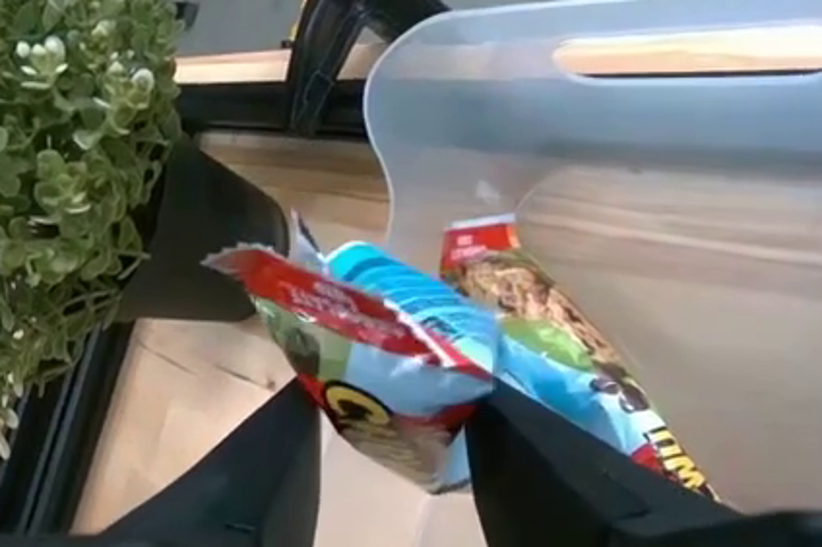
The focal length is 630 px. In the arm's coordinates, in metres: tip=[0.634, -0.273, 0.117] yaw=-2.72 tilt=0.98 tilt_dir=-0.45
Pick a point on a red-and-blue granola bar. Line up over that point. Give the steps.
Red-and-blue granola bar: pixel (371, 350)
Where the gripper would land: (618, 441)
Error right in the image ≈ 0.014 m, after correcting for the viewing angle (in raw pixels, the point is left of the landing spot)
Error up in the image ≈ 0.002 m
Image right, in the arm's axes = (cos(yaw), sin(yaw)) = (cos(-2.72), sin(-2.72)) = (-0.912, -0.409)
Image up, in the arm's axes = (-sin(yaw), cos(yaw)) = (0.409, -0.912)
Move = error right * image right + error up * image up = 0.014 * (-0.912, -0.409) + 0.002 * (0.409, -0.912) = (-0.012, -0.008) m
Target = tip + move = (0.634, -0.273) + (-0.012, -0.008) = (0.622, -0.281) m
Length of the move = sqrt((-0.012)^2 + (-0.008)^2) = 0.014 m
Lined up before the move (within 0.02 m)? 0.014 < 0.02, so yes
